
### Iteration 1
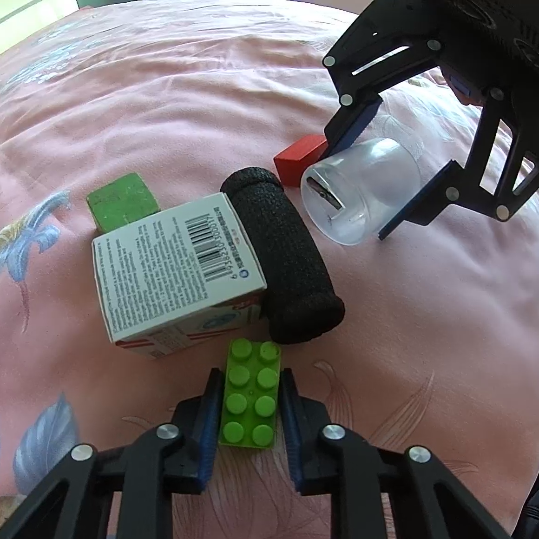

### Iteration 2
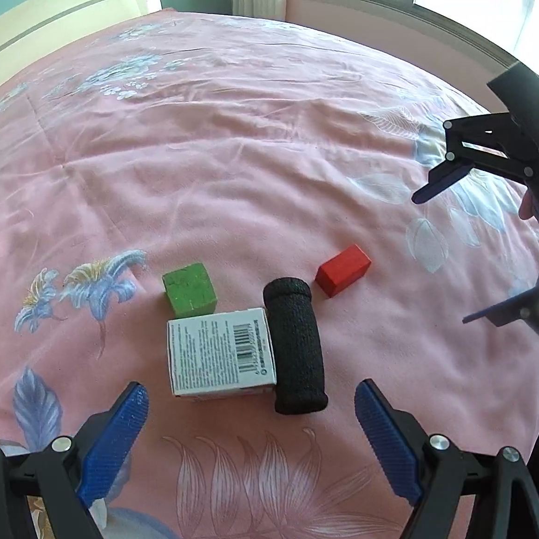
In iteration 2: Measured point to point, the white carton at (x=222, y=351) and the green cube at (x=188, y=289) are 5.2 centimeters apart.
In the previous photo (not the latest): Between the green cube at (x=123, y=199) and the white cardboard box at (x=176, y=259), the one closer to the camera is the white cardboard box.
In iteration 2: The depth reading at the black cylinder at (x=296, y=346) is 16.2 centimeters.
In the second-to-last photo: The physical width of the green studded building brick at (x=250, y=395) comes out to 1.9 centimeters.
